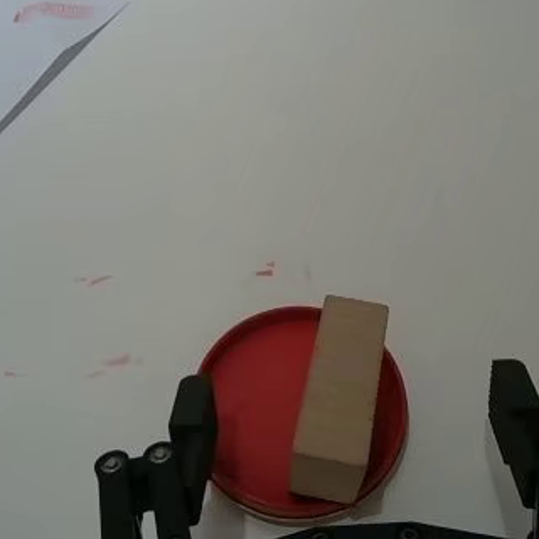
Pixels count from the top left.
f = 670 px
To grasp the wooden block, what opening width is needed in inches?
roughly 0.7 inches
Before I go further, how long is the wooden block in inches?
Looks like 2.1 inches.
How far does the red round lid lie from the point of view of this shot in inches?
It's about 7.9 inches away.
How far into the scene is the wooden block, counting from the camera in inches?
Maybe 6.6 inches.
